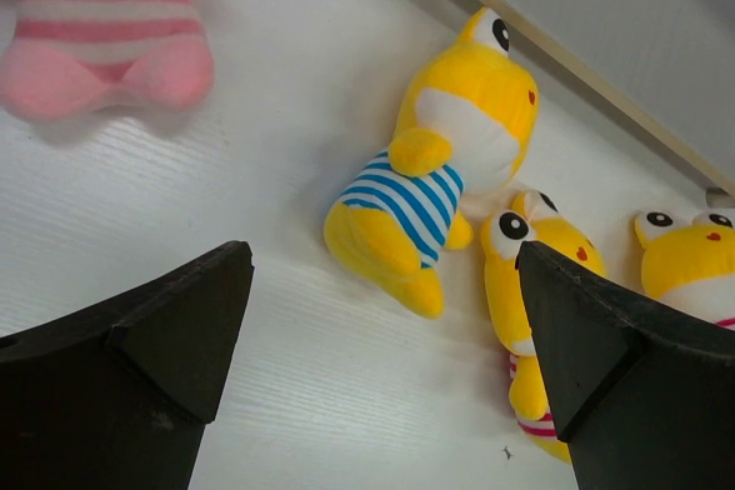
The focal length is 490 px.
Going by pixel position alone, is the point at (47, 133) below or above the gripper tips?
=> The point at (47, 133) appears above the gripper tips in the image.
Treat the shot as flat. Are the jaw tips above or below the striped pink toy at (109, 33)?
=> The jaw tips appear below the striped pink toy at (109, 33) in the shot.
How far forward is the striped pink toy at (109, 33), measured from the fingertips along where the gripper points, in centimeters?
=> 12 cm along the approach axis.
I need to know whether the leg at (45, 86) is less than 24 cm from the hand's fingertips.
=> Yes.
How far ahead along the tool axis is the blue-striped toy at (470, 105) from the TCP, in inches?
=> Approx. 6 in.
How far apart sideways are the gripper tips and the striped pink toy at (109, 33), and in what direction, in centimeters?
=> Approximately 13 cm left.
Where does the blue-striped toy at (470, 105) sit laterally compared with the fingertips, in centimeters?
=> Close to 5 cm right.
